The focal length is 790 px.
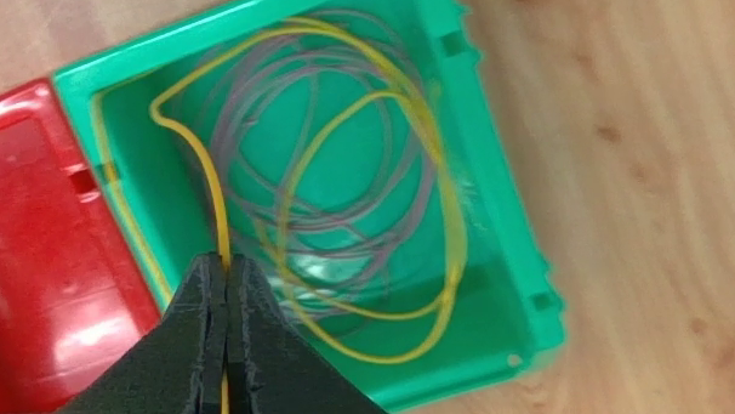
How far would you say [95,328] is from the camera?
0.34 meters

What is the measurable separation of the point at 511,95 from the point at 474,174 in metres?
0.08

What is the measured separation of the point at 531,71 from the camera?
32.1 cm

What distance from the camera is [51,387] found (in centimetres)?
34.9

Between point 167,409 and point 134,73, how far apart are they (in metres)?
0.17

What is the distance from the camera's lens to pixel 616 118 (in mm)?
330

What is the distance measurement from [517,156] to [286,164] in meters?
0.09

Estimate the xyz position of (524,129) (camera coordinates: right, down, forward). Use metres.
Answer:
(0.061, -0.031, 0.329)

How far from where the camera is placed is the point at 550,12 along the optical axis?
315mm

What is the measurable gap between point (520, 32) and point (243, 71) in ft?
0.36

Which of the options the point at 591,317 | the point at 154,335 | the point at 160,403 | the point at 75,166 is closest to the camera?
the point at 160,403

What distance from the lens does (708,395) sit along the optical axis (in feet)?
1.23

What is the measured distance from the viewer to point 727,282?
1.174 ft

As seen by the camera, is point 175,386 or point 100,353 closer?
point 175,386

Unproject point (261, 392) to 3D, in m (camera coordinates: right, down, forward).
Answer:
(-0.012, 0.020, 0.084)

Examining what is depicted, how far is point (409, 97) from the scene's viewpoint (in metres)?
0.31

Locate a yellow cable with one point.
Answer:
(454, 223)

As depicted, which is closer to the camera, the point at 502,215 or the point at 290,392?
the point at 290,392
